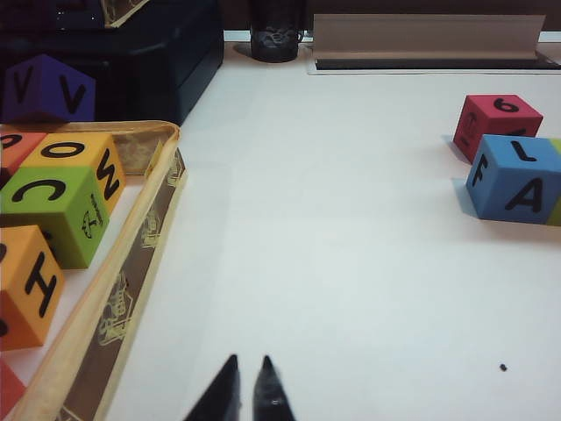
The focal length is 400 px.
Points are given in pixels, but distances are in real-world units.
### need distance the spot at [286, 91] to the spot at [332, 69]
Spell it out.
eleven centimetres

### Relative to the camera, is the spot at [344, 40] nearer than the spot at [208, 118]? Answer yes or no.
no

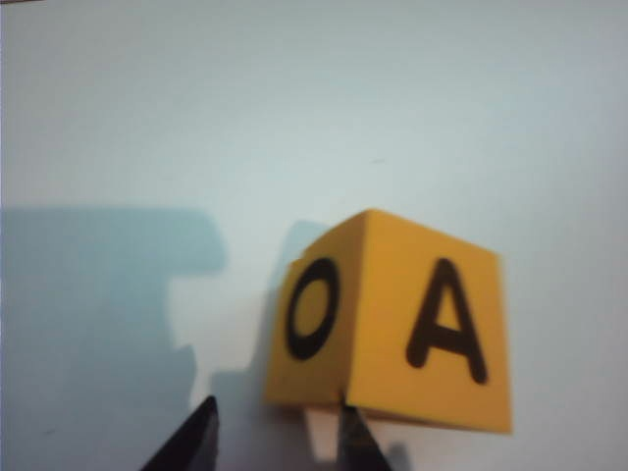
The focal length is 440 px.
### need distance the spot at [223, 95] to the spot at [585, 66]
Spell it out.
seventeen centimetres

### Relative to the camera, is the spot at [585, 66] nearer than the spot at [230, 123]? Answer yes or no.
no

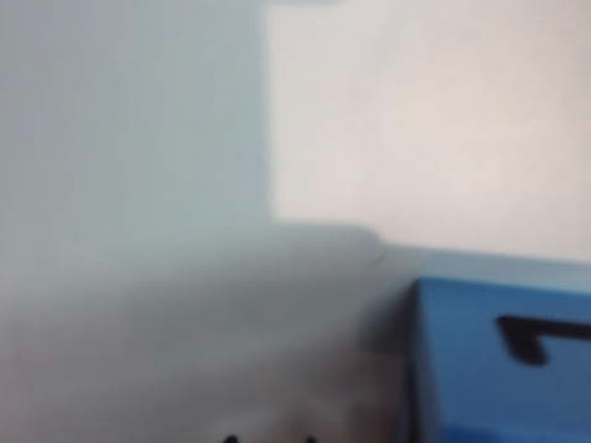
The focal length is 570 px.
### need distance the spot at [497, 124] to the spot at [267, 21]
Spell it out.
five centimetres

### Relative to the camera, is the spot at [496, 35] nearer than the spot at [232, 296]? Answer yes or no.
yes

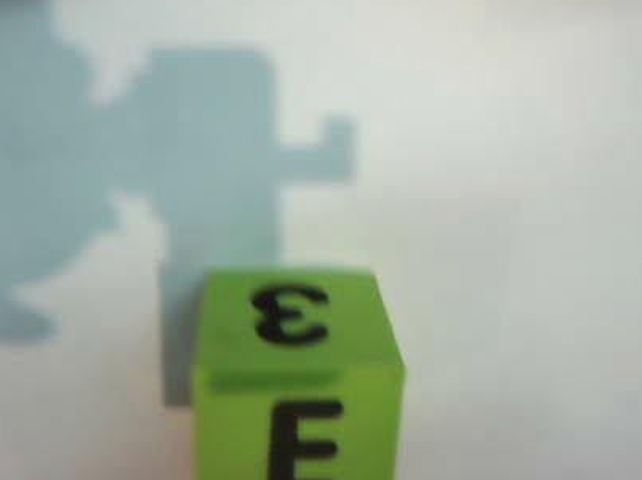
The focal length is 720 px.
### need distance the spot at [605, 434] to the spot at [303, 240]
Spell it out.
thirteen centimetres

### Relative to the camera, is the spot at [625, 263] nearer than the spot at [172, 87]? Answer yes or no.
no

